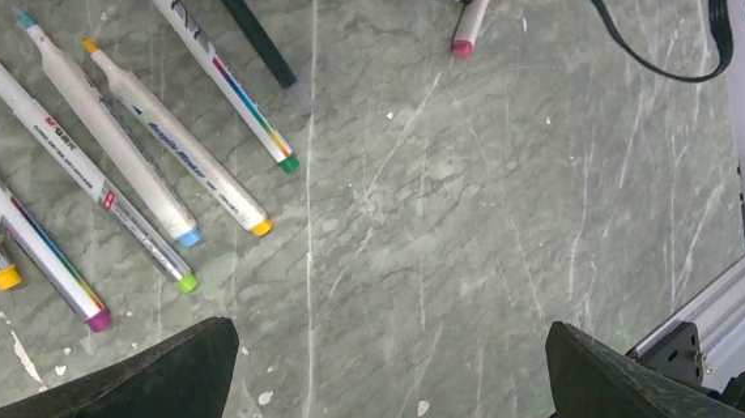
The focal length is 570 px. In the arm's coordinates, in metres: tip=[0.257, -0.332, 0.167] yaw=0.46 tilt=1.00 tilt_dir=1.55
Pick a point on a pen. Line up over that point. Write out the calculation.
Pen: pixel (32, 114)
Where the gripper would land: (213, 285)
Error right in the image: about -0.075 m
Error up in the image: about 0.073 m
Image right, in the arm's axes = (cos(yaw), sin(yaw)) = (cos(0.46), sin(0.46)) = (0.896, 0.444)
Image up, in the arm's axes = (-sin(yaw), cos(yaw)) = (-0.444, 0.896)
Move = error right * image right + error up * image up = -0.075 * (0.896, 0.444) + 0.073 * (-0.444, 0.896) = (-0.100, 0.032) m
New position = tip + move = (0.257, -0.332) + (-0.100, 0.032) = (0.157, -0.300) m
Distance to move = sqrt((-0.100)^2 + 0.032^2) = 0.105 m
Lined up to begin with (within 0.02 m)? 0.105 >= 0.02, so no
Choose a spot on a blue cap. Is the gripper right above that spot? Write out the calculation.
Blue cap: pixel (192, 235)
Where the gripper would land: (213, 285)
Error right in the image: about -0.012 m
Error up in the image: about 0.025 m
Image right, in the arm's axes = (cos(yaw), sin(yaw)) = (cos(0.46), sin(0.46)) = (0.896, 0.444)
Image up, in the arm's axes = (-sin(yaw), cos(yaw)) = (-0.444, 0.896)
Move = error right * image right + error up * image up = -0.012 * (0.896, 0.444) + 0.025 * (-0.444, 0.896) = (-0.022, 0.017) m
New position = tip + move = (0.257, -0.332) + (-0.022, 0.017) = (0.235, -0.315) m
Distance to move = sqrt((-0.022)^2 + 0.017^2) = 0.028 m
Lined up (within 0.02 m)? 0.028 >= 0.02, so no
